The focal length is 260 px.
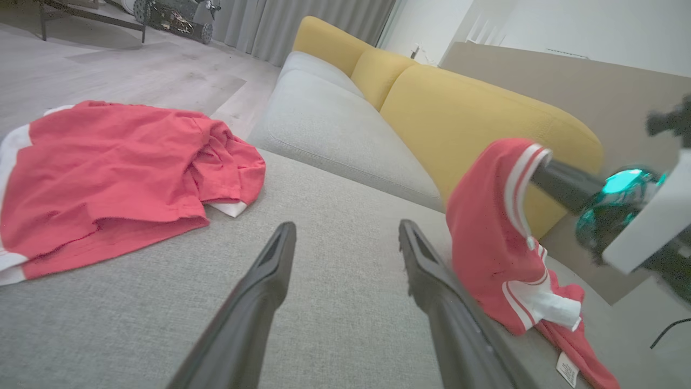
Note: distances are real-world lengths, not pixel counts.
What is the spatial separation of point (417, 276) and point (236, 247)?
0.200 meters

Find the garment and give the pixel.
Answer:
[486,227]

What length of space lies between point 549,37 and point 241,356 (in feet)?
6.244

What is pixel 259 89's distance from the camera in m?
2.138

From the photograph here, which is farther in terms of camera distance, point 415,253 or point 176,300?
point 176,300

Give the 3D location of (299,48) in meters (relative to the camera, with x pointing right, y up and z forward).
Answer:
(-0.449, 1.552, 2.570)

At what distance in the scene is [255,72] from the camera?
99.59 inches

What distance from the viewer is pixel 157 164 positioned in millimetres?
248

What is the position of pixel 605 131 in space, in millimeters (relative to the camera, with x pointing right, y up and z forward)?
(775, 226, 752)

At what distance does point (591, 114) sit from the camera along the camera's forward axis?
80.2 cm

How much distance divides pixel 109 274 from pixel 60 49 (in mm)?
1841

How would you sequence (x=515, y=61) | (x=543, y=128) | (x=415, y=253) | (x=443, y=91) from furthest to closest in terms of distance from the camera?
(x=515, y=61)
(x=443, y=91)
(x=543, y=128)
(x=415, y=253)

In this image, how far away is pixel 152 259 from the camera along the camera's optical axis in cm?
19.9

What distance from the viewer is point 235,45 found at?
3148 millimetres

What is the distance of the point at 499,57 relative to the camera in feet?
4.122

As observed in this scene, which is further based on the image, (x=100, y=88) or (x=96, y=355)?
(x=100, y=88)

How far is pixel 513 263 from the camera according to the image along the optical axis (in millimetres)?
266

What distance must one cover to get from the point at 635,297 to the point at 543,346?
80.9 cm
